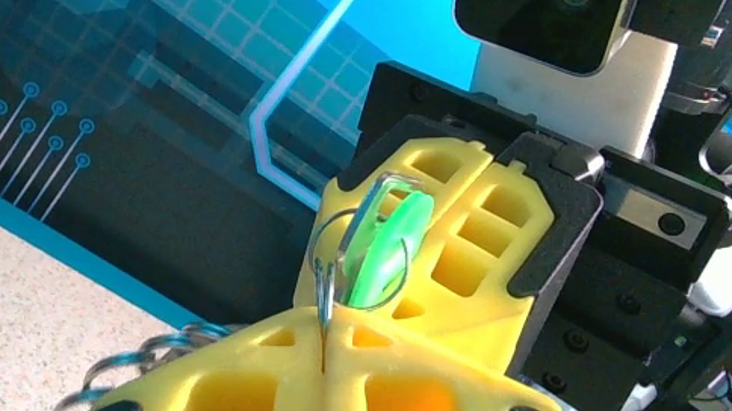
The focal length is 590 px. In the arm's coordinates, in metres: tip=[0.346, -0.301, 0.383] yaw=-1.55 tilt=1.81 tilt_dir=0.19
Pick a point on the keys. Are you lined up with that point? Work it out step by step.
Keys: pixel (383, 254)
Going straight down, the gripper lands: below the image
Error right in the image ≈ 0.002 m
Error up in the image ≈ 0.012 m
Image right, in the arm's axes = (cos(yaw), sin(yaw)) = (cos(-1.55), sin(-1.55)) = (0.021, -1.000)
Image up, in the arm's axes = (-sin(yaw), cos(yaw)) = (1.000, 0.021)
Move = error right · image right + error up · image up = 0.002 · (0.021, -1.000) + 0.012 · (1.000, 0.021) = (0.012, -0.002) m
Goal = tip + move = (0.346, -0.301) + (0.012, -0.002) = (0.358, -0.303) m
Length of the move = √(0.012² + (-0.002)²) = 0.012 m
Lined up (within 0.02 m)? 0.012 < 0.02, so yes
